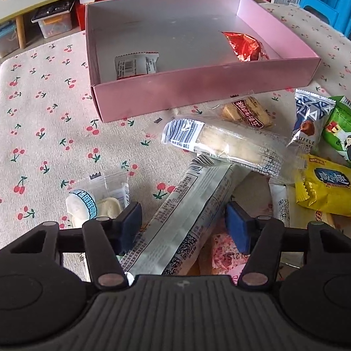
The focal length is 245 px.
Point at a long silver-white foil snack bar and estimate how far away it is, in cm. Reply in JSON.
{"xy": [184, 217], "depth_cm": 13.2}
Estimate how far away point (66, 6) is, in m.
0.804
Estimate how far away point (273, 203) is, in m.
0.173
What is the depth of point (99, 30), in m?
0.309
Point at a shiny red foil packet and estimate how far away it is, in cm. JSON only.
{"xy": [245, 46], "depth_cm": 26.2}
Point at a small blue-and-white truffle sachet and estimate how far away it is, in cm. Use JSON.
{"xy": [309, 121], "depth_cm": 17.9}
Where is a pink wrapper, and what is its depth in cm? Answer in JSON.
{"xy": [224, 253], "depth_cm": 13.5}
